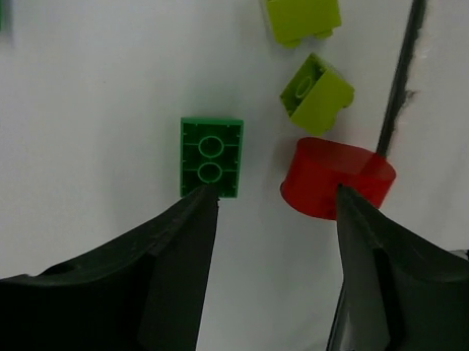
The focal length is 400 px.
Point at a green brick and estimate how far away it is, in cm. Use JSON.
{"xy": [211, 141], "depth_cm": 21.0}
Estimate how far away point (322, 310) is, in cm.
32.1
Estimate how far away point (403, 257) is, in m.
0.080
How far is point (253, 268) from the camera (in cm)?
28.4
